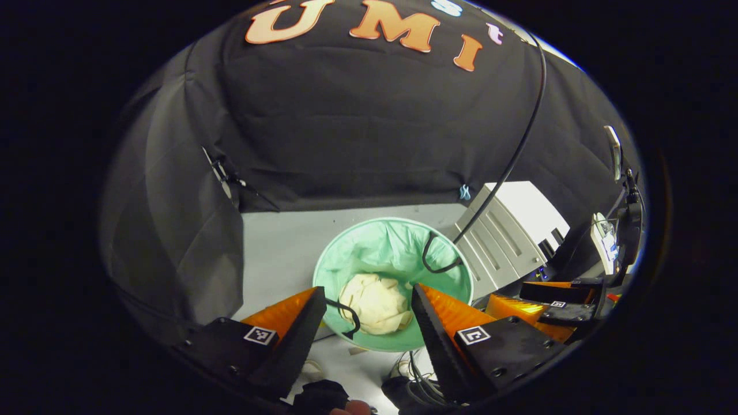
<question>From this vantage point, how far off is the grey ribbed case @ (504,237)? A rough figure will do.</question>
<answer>around 54 centimeters</answer>
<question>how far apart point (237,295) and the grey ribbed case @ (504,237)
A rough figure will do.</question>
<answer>around 119 centimeters</answer>
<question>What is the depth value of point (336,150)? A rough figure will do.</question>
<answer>around 79 centimeters</answer>
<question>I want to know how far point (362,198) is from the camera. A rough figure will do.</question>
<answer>around 110 centimeters</answer>
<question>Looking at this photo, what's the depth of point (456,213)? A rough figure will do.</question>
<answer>around 127 centimeters</answer>
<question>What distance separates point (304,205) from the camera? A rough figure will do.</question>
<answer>around 103 centimeters</answer>
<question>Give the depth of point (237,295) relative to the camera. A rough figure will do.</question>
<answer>around 63 centimeters</answer>
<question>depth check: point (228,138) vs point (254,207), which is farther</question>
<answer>point (254,207)</answer>
